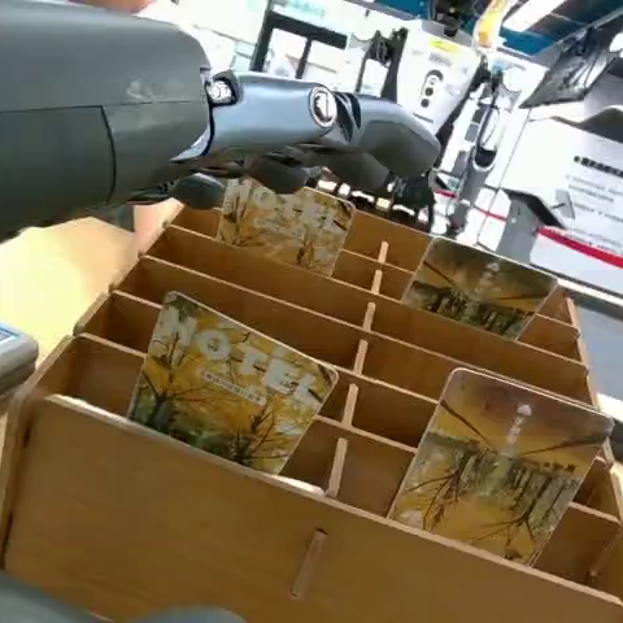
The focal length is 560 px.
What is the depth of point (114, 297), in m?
0.194
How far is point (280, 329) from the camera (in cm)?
21.1
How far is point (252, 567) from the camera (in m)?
0.160
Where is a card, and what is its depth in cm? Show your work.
Pixel: (231, 392)
Endpoints: (147, 352), (307, 430)
Size in pixels = sqrt((307 - 147)**2 + (430 - 352)**2) = 178 px
Actual size ~ 4.9 cm
Depth = focal length * actual size / size in pixels = 560 * 4.9 / 178 = 15.4 cm
